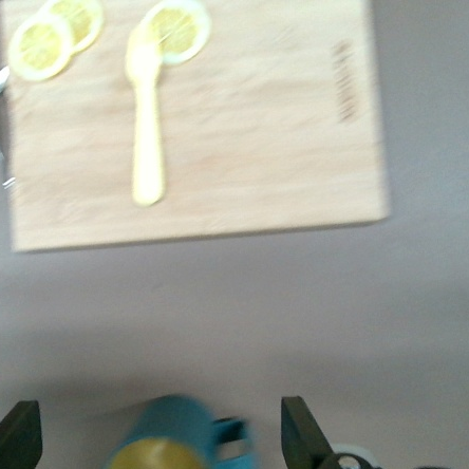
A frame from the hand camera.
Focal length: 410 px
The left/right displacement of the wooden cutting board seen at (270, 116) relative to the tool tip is 8.1 centimeters right.
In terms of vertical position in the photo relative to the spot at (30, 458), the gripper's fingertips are further up.
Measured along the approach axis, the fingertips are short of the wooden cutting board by 20.2 centimeters.
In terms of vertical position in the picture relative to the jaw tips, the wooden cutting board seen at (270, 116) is further up.
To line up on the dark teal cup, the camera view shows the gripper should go down.
